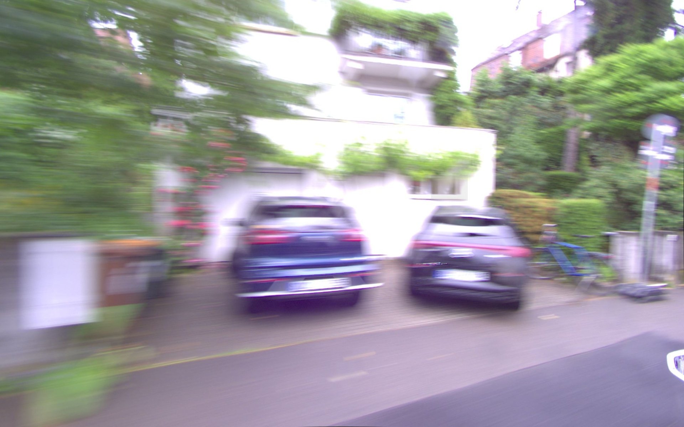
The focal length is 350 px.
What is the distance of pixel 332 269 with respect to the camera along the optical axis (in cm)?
429

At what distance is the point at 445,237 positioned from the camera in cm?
476

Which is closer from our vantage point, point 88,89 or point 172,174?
point 88,89

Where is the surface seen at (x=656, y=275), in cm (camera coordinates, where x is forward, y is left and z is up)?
(734, -652, -119)

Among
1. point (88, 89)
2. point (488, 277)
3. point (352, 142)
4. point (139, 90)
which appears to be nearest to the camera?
point (139, 90)

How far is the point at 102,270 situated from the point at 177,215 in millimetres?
4718

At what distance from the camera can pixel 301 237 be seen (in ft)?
13.8

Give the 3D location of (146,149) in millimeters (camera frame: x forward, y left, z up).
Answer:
(4010, 2261, 729)

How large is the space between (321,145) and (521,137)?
6820 millimetres

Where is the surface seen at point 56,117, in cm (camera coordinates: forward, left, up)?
(344, 282, 93)

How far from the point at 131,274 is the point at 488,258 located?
4.32m

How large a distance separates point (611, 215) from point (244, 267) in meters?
9.55

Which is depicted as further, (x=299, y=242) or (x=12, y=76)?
(x=299, y=242)

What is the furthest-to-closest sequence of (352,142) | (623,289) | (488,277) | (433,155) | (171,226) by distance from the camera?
(433,155) → (352,142) → (171,226) → (623,289) → (488,277)

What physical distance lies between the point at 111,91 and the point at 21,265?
148 cm

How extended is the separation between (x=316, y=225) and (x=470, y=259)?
207 cm

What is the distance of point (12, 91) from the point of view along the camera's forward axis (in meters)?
2.55

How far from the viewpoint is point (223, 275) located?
23.6 feet

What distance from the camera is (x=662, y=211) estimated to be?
24.6ft

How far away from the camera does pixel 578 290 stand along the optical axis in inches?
252

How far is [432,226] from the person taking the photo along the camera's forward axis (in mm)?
4932

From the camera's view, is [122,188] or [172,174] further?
[172,174]

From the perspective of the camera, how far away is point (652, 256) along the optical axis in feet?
24.3
